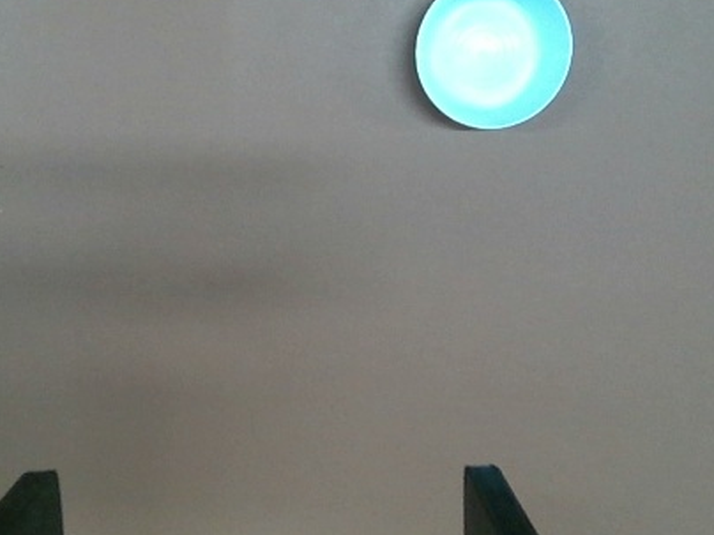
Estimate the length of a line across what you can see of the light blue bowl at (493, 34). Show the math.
Real span ≈ 12.3 cm
Edge pixels: (416, 49), (571, 49)
Span in pixels = 571 - 416 = 155 px
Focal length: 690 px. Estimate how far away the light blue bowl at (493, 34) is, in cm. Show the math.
Distance = focal length · real span / span in pixels = 690 · 12.3 / 155 = 54.8 cm
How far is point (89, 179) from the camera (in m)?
0.614
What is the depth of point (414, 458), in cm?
65.8
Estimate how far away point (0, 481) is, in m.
0.691
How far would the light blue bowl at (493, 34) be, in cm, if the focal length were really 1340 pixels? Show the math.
Distance = focal length · real span / span in pixels = 1340 · 12.3 / 155 = 106.3 cm
